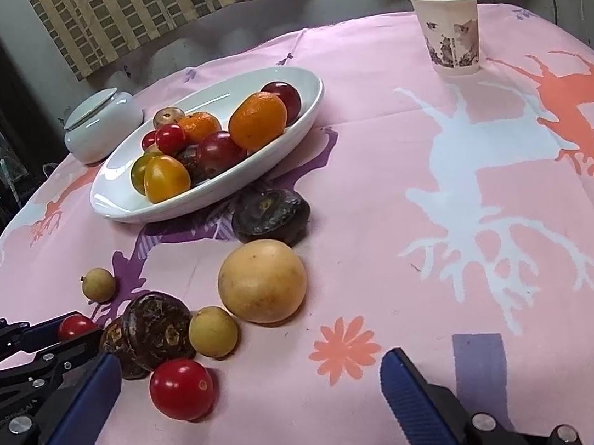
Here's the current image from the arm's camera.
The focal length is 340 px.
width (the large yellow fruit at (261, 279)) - 4.5 centimeters
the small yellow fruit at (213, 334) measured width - 2.6 centimeters
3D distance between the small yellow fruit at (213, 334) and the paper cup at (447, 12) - 32.0 centimeters
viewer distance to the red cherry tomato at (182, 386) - 14.3 centimeters
